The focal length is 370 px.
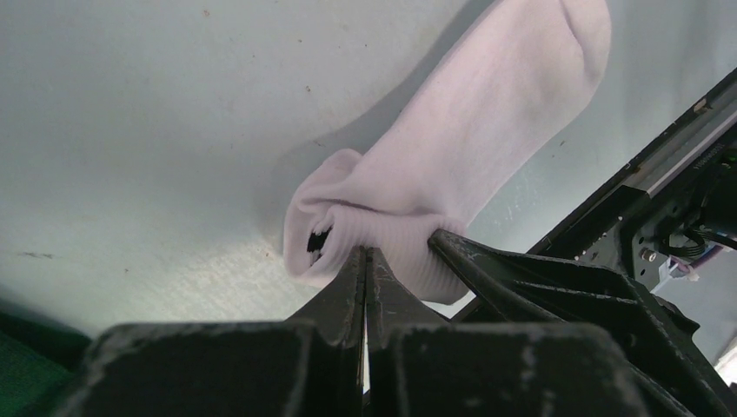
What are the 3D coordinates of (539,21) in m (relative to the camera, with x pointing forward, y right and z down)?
(0.168, 0.077, -0.086)

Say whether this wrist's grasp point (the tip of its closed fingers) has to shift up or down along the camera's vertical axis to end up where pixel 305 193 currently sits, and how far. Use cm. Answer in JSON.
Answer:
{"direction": "up", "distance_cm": 2.4}

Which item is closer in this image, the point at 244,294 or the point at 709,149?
the point at 244,294

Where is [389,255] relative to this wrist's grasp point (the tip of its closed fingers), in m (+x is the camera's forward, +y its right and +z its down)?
(0.005, 0.010, 0.001)

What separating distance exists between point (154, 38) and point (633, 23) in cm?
24.0

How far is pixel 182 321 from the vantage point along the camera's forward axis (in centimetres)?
15.3

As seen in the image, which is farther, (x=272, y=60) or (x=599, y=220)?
(x=599, y=220)

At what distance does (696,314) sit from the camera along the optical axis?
1.416ft

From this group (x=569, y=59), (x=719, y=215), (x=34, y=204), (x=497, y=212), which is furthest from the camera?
(x=719, y=215)

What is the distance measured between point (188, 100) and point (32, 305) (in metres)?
0.088

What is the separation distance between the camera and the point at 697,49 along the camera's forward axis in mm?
244

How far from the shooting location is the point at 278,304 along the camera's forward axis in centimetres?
17.2

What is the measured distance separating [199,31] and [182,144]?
0.038m

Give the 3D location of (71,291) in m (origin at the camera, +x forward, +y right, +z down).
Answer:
(0.131, -0.106, 0.029)

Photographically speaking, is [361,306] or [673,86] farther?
[673,86]

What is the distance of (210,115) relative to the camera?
0.130 metres

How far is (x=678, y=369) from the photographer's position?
10.6 cm

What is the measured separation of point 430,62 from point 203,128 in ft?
0.316

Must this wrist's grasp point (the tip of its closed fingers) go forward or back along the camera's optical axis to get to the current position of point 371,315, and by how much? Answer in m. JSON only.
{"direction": "back", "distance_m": 0.067}

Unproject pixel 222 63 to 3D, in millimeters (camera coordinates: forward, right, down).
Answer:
(126, -50, -50)

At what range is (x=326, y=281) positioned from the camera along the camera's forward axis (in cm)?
15.5

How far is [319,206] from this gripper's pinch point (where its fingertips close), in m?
0.027

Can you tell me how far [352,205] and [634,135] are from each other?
0.213 meters

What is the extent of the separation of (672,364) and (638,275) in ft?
0.789

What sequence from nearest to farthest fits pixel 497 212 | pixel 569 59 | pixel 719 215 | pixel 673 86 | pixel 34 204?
1. pixel 34 204
2. pixel 569 59
3. pixel 497 212
4. pixel 673 86
5. pixel 719 215

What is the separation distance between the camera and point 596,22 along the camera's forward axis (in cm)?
18.0

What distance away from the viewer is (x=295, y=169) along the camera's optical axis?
15.1 cm
